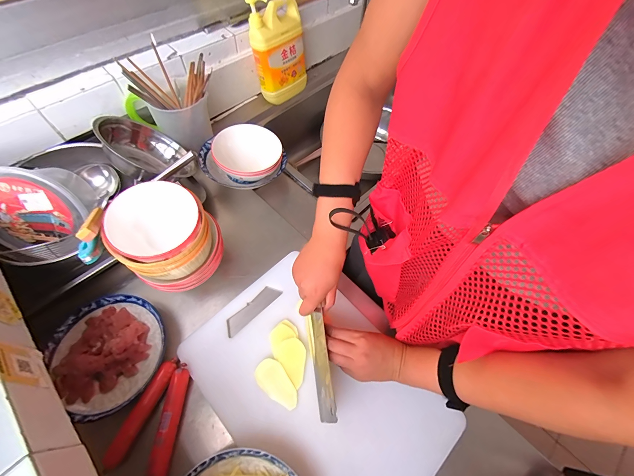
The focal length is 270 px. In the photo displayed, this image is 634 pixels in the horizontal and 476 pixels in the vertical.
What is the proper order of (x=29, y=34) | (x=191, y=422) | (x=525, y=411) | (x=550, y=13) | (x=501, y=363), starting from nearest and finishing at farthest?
(x=550, y=13) → (x=525, y=411) → (x=501, y=363) → (x=191, y=422) → (x=29, y=34)

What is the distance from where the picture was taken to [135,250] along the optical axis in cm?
45.2

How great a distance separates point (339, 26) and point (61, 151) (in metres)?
0.86

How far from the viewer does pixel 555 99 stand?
6.38 inches

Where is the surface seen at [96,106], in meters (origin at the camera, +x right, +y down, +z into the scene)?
(-0.466, -0.278, 0.580)

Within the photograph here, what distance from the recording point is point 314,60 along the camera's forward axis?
91.3 cm

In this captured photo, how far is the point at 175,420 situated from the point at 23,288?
0.38 m

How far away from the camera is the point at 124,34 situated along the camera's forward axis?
0.59 meters

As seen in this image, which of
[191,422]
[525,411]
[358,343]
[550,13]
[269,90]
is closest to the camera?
[550,13]

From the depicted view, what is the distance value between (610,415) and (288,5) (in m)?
0.93

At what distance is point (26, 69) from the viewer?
52.1 cm

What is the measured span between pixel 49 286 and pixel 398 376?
2.180ft

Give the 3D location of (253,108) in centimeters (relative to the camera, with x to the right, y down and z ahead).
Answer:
(-19.5, -39.8, 84.4)

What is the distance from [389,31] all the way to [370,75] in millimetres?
61

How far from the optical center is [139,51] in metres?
0.63

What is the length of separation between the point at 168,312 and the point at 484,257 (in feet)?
1.78

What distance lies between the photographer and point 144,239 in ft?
1.50

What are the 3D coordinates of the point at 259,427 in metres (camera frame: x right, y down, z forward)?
(-0.094, 0.310, 0.449)

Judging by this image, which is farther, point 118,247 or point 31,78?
point 31,78

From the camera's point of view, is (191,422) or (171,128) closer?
(191,422)

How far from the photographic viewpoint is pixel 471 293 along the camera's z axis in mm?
307

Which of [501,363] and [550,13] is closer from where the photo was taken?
[550,13]

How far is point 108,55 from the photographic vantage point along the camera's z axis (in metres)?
0.59
